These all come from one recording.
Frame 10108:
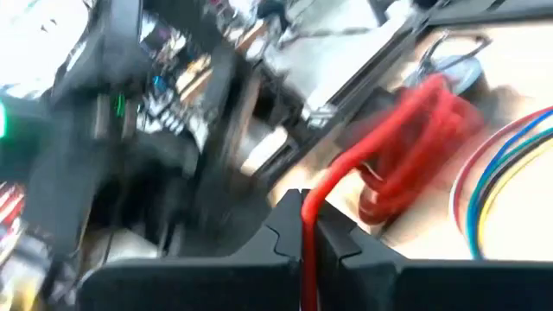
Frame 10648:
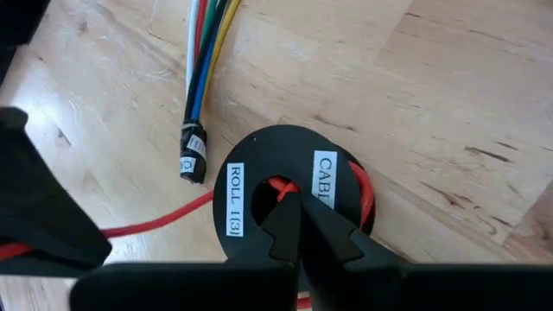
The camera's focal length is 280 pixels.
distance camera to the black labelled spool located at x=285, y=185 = 100 mm
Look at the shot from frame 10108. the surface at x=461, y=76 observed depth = 363 mm
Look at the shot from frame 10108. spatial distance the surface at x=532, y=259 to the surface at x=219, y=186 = 300 mm
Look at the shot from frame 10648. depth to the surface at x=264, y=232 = 70 mm
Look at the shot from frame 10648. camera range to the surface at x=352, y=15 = 122 mm
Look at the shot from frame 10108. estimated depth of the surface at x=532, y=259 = 261 mm
